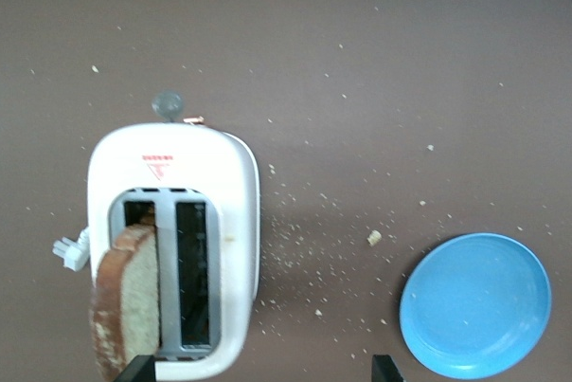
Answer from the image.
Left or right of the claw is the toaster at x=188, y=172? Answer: left
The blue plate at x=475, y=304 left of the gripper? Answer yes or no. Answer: no
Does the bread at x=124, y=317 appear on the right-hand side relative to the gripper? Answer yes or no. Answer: no
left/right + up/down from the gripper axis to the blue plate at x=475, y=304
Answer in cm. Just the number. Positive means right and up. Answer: 25.9, -7.3
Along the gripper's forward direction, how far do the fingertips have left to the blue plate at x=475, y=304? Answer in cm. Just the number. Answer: 31.5
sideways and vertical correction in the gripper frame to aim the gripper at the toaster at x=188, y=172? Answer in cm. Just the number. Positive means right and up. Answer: -6.8, 9.1
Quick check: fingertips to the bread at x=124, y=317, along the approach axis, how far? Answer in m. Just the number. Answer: 0.075
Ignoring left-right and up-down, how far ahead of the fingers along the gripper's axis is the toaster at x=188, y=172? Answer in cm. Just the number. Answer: 13.1
